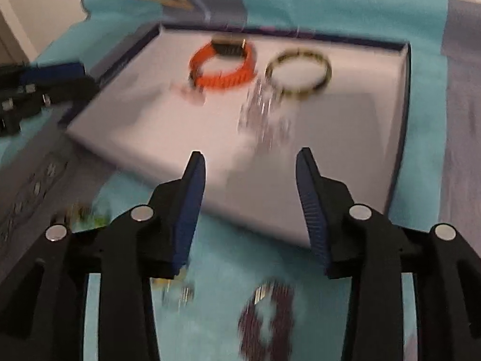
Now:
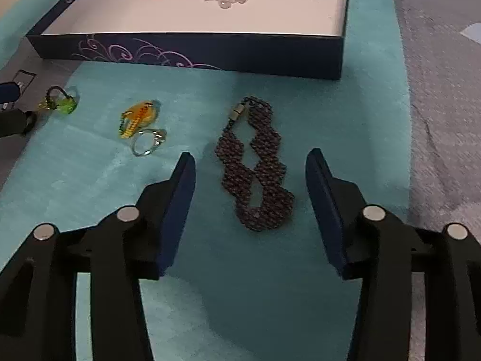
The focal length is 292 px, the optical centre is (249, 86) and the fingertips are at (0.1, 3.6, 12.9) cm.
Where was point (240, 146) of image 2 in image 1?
[259, 323]
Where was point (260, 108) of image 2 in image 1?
[283, 291]
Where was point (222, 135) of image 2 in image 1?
[245, 309]
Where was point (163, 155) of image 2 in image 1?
[191, 314]
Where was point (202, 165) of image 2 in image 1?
[225, 333]
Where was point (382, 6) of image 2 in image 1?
[430, 169]
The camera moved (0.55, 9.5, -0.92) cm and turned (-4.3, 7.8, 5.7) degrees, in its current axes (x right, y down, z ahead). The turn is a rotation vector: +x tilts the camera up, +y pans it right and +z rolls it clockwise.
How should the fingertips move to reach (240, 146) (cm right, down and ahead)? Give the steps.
In image 1: (259, 323)
Lens distortion: too large to triangulate
Estimated depth: about 14.7 cm
Right of the camera = (x - centre x) * depth / focal length = (240 - 249) * 14.7 / 292 = -0.5 cm
Down from the camera = (y - centre y) * depth / focal length = (146 - 86) * 14.7 / 292 = 3.0 cm
Offset = (right, down, depth) - fingertips = (-0.5, 3.0, 14.7) - (0.1, 3.6, 12.9) = (-0.6, -0.6, 1.8) cm
Between the fingers? no
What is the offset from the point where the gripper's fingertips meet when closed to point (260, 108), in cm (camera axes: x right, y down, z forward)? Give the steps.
In image 1: (283, 291)
Lens distortion: too large to triangulate
Estimated depth: about 15.8 cm
Right of the camera = (x - centre x) * depth / focal length = (260 - 249) * 15.8 / 292 = 0.6 cm
Down from the camera = (y - centre y) * depth / focal length = (108 - 86) * 15.8 / 292 = 1.2 cm
Offset = (right, down, depth) - fingertips = (0.6, 1.2, 15.8) - (0.1, 3.6, 12.9) = (0.5, -2.4, 2.9) cm
Between the fingers? no
